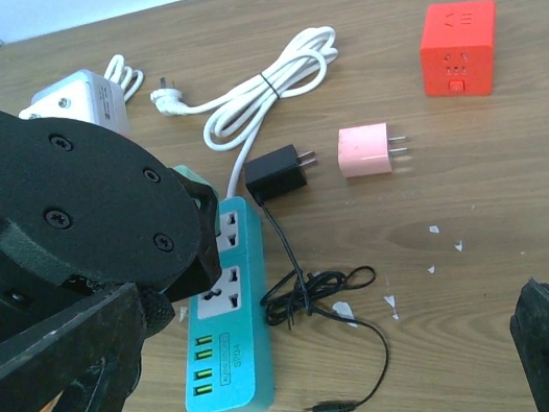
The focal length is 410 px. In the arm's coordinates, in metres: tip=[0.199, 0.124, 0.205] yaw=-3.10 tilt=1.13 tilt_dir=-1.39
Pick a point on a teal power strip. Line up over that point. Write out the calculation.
Teal power strip: at (229, 355)
Going straight down, the gripper lands at: (422, 410)
Offset right in the image: about -0.118 m
Offset up in the image: about 0.033 m
Image right, in the arm's axes = (cos(yaw), sin(yaw)) = (cos(-3.10), sin(-3.10)) = (-0.999, -0.042)
Image up, in the arm's axes = (-sin(yaw), cos(yaw)) = (0.042, -0.999)
Move = offset right * image right + offset up * image up = -0.118 * (-0.999, -0.042) + 0.033 * (0.042, -0.999) = (0.119, -0.028) m
Goal = tip + move = (0.199, 0.124) + (0.119, -0.028) = (0.318, 0.096) m
Length of the move = sqrt(0.119^2 + (-0.028)^2) = 0.122 m
Lined up before the move (within 0.02 m)? 0.122 >= 0.02, so no
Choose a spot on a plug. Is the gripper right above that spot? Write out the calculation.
Plug: at (276, 173)
Going straight down, the gripper lands at: (422, 410)
Offset right in the image: about -0.093 m
Offset up in the image: about 0.175 m
Image right, in the arm's axes = (cos(yaw), sin(yaw)) = (cos(-3.10), sin(-3.10)) = (-0.999, -0.042)
Image up, in the arm's axes = (-sin(yaw), cos(yaw)) = (0.042, -0.999)
Move = offset right * image right + offset up * image up = -0.093 * (-0.999, -0.042) + 0.175 * (0.042, -0.999) = (0.100, -0.171) m
Goal = tip + move = (0.199, 0.124) + (0.100, -0.171) = (0.299, -0.047) m
Length of the move = sqrt(0.100^2 + (-0.171)^2) = 0.198 m
Lined up (within 0.02 m)? 0.198 >= 0.02, so no
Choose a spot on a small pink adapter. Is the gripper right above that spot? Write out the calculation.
Small pink adapter: at (363, 152)
Going straight down, the gripper lands at: (422, 410)
Offset right in the image: about -0.017 m
Offset up in the image: about 0.183 m
Image right, in the arm's axes = (cos(yaw), sin(yaw)) = (cos(-3.10), sin(-3.10)) = (-0.999, -0.042)
Image up, in the arm's axes = (-sin(yaw), cos(yaw)) = (0.042, -0.999)
Move = offset right * image right + offset up * image up = -0.017 * (-0.999, -0.042) + 0.183 * (0.042, -0.999) = (0.025, -0.182) m
Goal = tip + move = (0.199, 0.124) + (0.025, -0.182) = (0.224, -0.058) m
Length of the move = sqrt(0.025^2 + (-0.182)^2) = 0.184 m
Lined up (within 0.02 m)? 0.184 >= 0.02, so no
